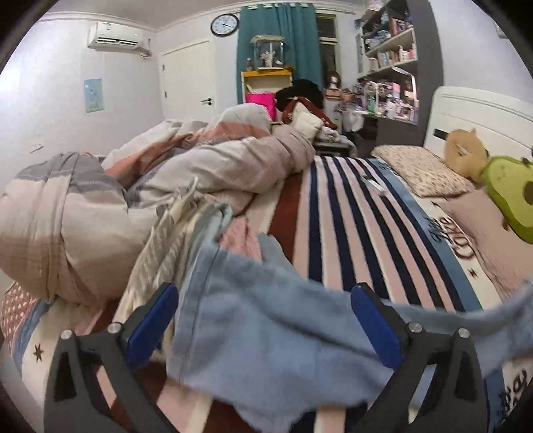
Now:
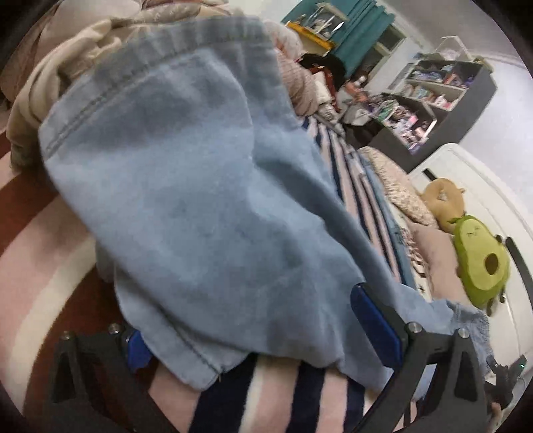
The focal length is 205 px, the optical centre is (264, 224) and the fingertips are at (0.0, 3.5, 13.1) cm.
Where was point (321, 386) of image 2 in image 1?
[363, 415]
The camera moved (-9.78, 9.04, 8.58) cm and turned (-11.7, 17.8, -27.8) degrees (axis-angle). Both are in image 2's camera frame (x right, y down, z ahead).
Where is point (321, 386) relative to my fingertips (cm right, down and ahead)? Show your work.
Match in image 1: (363, 415)
Lens distortion: too large to triangulate
Depth by eye ≈ 13.6 cm
Right of the camera ≈ 5.1 cm
Down from the camera ≈ 14.7 cm
Offset = (right, down, depth) - fingertips = (5.1, 14.7, 13.6) - (0.0, 3.5, 13.1) = (5.1, 11.2, 0.5) cm
Would closing now pinch that exact spot? no
